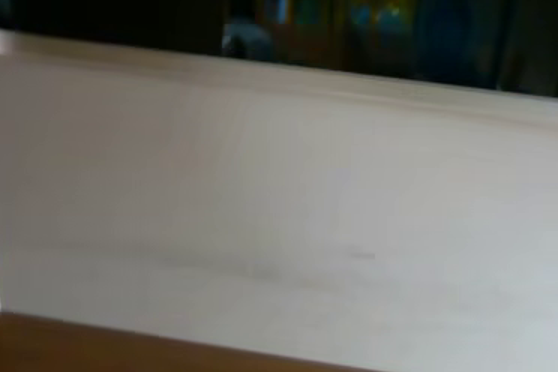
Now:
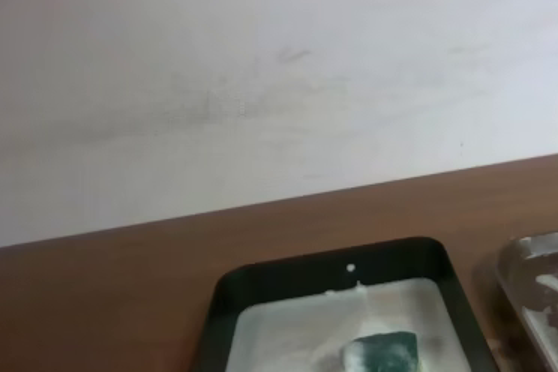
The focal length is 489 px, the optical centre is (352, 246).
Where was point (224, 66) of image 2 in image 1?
[297, 244]
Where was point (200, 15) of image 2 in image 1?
[292, 202]
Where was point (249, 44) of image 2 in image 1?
[324, 234]
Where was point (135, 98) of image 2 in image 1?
[214, 244]
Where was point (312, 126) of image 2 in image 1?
[354, 311]
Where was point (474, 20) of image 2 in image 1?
[517, 274]
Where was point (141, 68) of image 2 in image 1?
[229, 224]
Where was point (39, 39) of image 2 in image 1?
[156, 178]
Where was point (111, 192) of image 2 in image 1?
[162, 307]
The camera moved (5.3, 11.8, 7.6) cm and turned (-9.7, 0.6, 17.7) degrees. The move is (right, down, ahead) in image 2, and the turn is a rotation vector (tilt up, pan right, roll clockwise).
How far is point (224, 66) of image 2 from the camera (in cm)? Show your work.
In image 1: (297, 244)
Lens distortion: small
Without the rotation = (297, 244) rotated by (9.7, -0.6, -17.7) degrees = (280, 180)
Shift in y = 180 − 66 = 114 px
Pixels from centre = 180 − 246 = -66 px
Depth = (focal length × move down − pixels from centre × move ahead) / shift = (489 × 11.8 − (-66) × 7.6) / 114 = (5770.2 − (-501.6)) / 114 = 6271.8 / 114 = 55.0 cm
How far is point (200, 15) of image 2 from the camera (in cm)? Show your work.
In image 1: (292, 202)
Lens distortion: small
Without the rotation = (292, 202) rotated by (9.7, -0.6, -17.7) degrees = (261, 140)
Shift in y = 140 − 15 = 125 px
Pixels from centre = 140 − 246 = -106 px
Depth = (focal length × move down − pixels from centre × move ahead) / shift = (489 × 11.8 − (-106) × 7.6) / 125 = (5770.2 − (-805.6)) / 125 = 6575.8 / 125 = 52.6 cm
